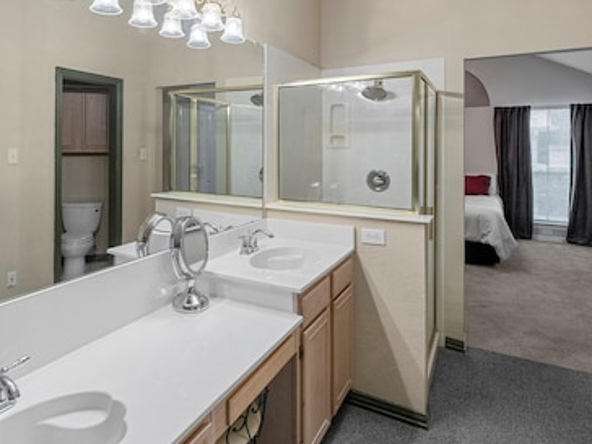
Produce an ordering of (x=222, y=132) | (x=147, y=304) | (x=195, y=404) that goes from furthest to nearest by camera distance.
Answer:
(x=222, y=132) > (x=147, y=304) > (x=195, y=404)

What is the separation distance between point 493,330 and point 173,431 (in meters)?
3.19

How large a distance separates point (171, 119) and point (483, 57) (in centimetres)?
237

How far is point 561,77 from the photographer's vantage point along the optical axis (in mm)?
6393

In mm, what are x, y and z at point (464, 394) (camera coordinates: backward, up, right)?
(-2763, -952, 931)

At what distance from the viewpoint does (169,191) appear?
5.92 ft

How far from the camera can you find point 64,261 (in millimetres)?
1339

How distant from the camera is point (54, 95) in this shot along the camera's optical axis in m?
1.22

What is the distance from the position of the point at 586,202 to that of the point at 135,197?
263 inches

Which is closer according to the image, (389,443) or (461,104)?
(389,443)

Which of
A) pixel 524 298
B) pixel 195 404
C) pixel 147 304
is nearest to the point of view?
pixel 195 404

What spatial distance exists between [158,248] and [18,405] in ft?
2.57

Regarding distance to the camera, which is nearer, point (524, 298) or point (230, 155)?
point (230, 155)

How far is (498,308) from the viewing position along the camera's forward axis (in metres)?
4.12

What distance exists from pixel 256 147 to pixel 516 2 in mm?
2040

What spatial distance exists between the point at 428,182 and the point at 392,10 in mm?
1399

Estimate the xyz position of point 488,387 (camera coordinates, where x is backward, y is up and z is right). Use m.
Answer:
(-2.85, -0.94, 1.10)

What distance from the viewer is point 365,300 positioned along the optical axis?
251 centimetres

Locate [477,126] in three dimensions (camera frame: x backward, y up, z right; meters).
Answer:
(-6.74, 1.56, 2.75)

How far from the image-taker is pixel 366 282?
249 cm

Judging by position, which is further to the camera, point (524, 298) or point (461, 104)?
point (524, 298)

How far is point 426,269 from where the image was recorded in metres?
2.43

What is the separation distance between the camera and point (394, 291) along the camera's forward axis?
243cm
